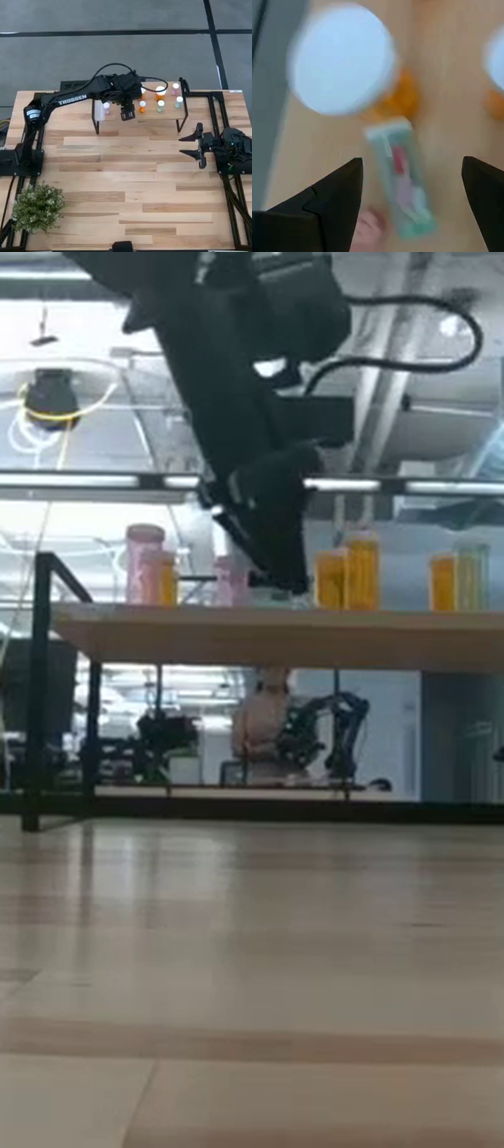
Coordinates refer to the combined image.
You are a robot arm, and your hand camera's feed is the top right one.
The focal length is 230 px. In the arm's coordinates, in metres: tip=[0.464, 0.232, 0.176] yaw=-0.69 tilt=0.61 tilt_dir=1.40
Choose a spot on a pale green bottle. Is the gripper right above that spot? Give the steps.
Pale green bottle: pixel (400, 178)
Going straight down, the gripper lands at: (423, 167)
Gap right in the image ~ -0.015 m
Gap up in the image ~ -0.006 m
Image right, in the arm's axes = (cos(yaw), sin(yaw)) = (cos(-0.69), sin(-0.69)) = (0.771, -0.637)
Image up, in the arm's axes = (-sin(yaw), cos(yaw)) = (0.637, 0.771)
Move = gap right * image right + gap up * image up = -0.015 * (0.771, -0.637) + (-0.006) * (0.637, 0.771) = (-0.015, 0.005) m
New position = tip + move = (0.464, 0.232) + (-0.015, 0.005) = (0.449, 0.237) m
Distance to move = sqrt((-0.015)**2 + 0.005**2) = 0.016 m
Lined up (within 0.02 m)? 0.016 < 0.02, so yes
